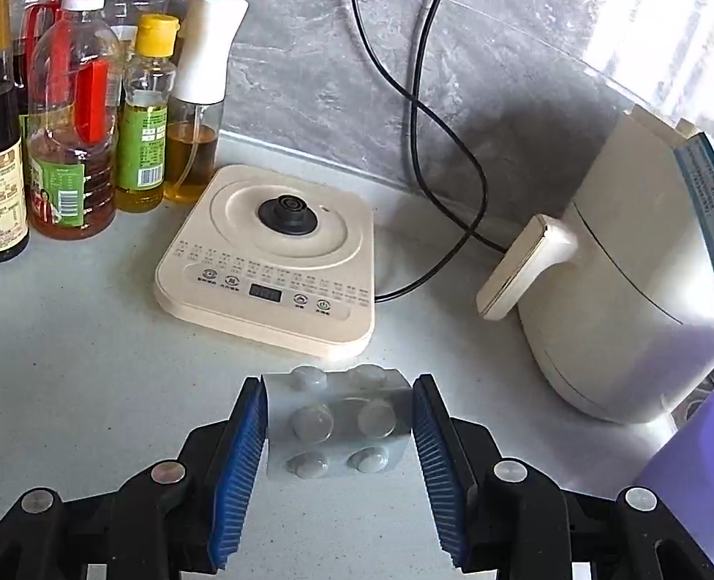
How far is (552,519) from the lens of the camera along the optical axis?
62mm

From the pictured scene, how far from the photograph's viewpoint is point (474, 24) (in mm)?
381

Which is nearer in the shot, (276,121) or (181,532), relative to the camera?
(181,532)

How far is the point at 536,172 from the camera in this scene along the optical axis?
0.482 m

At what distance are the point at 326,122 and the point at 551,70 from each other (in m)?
0.250

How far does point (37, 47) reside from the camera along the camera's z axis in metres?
0.238

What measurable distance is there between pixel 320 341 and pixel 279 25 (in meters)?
0.312

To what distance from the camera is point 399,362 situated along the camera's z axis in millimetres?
367

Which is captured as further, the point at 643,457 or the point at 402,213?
the point at 402,213

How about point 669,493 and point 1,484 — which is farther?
point 669,493

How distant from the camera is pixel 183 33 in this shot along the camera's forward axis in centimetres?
33.0

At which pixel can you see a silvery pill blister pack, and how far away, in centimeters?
(336, 426), 12.0 centimeters

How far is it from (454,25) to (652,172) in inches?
9.28

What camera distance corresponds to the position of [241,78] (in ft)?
1.402

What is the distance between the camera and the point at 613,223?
13.20 inches

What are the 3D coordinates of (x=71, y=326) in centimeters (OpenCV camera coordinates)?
(-20.6, 2.8, 27.9)

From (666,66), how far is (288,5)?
0.425 metres

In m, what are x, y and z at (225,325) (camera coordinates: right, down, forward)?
(-0.093, 0.026, 0.309)
